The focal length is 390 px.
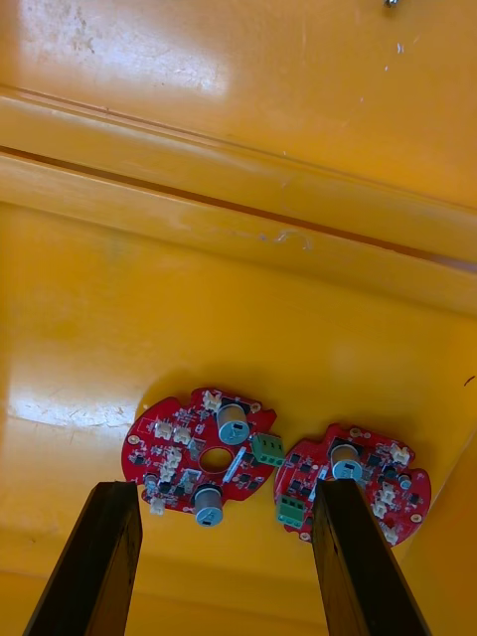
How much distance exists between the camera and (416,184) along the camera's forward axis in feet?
0.60

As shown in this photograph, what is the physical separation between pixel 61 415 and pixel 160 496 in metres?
0.08

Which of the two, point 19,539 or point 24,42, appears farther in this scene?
point 19,539

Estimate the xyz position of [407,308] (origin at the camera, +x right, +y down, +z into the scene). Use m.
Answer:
(0.094, 0.000, 0.203)

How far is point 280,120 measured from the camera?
0.17 meters

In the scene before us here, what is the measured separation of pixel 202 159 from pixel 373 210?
56 millimetres

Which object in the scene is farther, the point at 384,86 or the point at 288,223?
the point at 384,86

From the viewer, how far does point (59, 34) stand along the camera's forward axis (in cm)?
16.3

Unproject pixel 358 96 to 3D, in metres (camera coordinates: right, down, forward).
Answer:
(0.057, -0.093, 0.171)

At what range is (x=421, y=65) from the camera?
166 millimetres

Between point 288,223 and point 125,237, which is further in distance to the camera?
point 125,237

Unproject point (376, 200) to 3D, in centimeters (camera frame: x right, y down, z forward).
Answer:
(4.7, -3.4, 12.3)

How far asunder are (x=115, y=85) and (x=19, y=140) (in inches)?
2.78

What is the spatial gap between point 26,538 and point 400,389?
26.3cm

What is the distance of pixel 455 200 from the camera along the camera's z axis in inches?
7.28

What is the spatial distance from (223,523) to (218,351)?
12.7 centimetres

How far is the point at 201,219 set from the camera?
4.95 inches

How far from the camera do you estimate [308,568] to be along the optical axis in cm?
27.1

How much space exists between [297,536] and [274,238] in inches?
8.75

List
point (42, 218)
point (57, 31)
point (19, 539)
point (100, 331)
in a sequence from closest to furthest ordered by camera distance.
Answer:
point (57, 31)
point (42, 218)
point (100, 331)
point (19, 539)

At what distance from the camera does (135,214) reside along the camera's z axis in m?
0.13

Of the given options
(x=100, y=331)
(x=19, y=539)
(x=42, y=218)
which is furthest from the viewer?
(x=19, y=539)

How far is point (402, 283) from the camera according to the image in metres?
0.13
